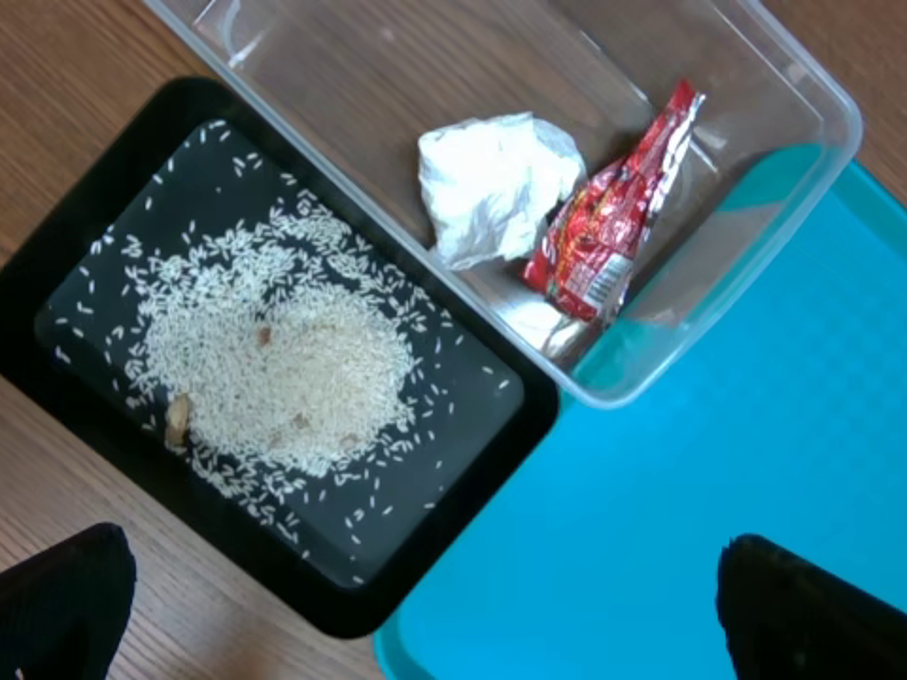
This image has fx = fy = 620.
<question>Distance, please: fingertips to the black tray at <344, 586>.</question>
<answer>0.296 metres from the fingertips.</answer>
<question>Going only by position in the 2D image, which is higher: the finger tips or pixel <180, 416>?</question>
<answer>In the 2D image, pixel <180, 416> appears higher than the finger tips.</answer>
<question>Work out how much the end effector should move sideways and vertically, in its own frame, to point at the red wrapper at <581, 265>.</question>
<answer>Move 0.083 metres right and 0.039 metres down.</answer>
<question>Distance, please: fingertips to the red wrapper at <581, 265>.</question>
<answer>0.268 metres from the fingertips.</answer>
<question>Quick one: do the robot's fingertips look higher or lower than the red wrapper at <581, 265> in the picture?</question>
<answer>The robot's fingertips are lower in the picture.</answer>
